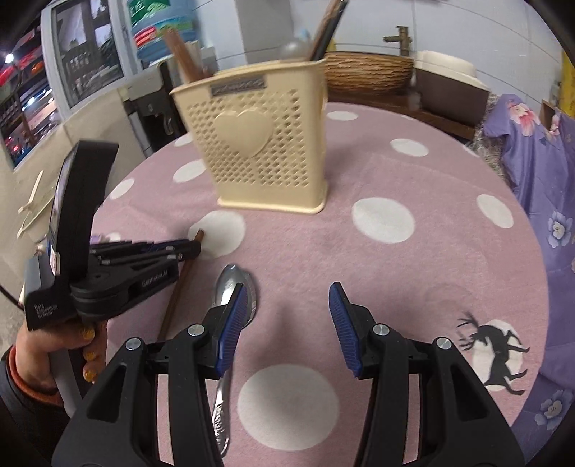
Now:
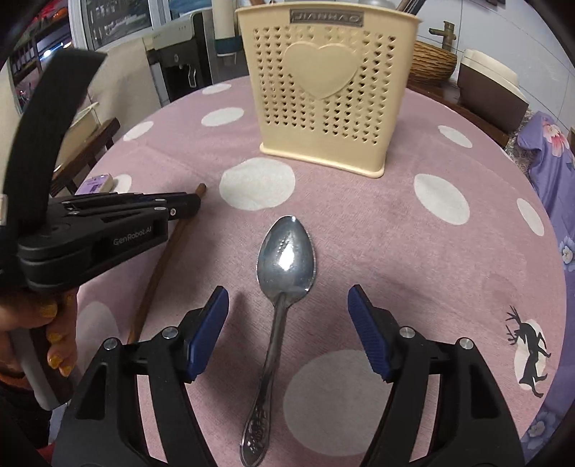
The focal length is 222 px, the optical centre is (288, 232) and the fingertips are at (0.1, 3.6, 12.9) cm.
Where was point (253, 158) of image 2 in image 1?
[213, 211]
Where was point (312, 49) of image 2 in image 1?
[233, 118]
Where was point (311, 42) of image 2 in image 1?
[231, 112]
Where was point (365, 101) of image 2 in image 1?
[287, 151]
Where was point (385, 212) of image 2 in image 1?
[320, 245]
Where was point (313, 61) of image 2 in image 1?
[237, 127]
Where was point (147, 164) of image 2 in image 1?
[131, 223]
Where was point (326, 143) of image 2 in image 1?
[267, 192]
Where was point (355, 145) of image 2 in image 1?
[290, 189]
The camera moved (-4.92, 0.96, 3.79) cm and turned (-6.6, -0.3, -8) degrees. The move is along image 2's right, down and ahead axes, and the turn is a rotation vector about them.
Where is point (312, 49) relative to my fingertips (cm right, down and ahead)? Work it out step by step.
Same point in image 1: (233, 118)
Lens distortion: too large to triangulate
Depth by eye ≈ 12.1 cm
Right of the camera ≈ 1.8 cm
Down from the camera ≈ -13.4 cm
From the fingertips = (right, down, depth) − fingertips = (1.8, -13.4, 12.1) − (0.1, 3.6, 12.9) = (1.7, -17.0, -0.8) cm
Is that point where the fingertips would close? no
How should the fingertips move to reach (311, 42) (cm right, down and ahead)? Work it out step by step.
Same point in image 1: (231, 112)
Lens distortion: too large to triangulate
Depth by eye ≈ 11.7 cm
Right of the camera ≈ 1.7 cm
Down from the camera ≈ -13.9 cm
From the fingertips = (right, down, depth) − fingertips = (1.7, -13.9, 11.7) − (0.1, 3.6, 12.9) = (1.6, -17.5, -1.2) cm
Is that point where the fingertips would close? no
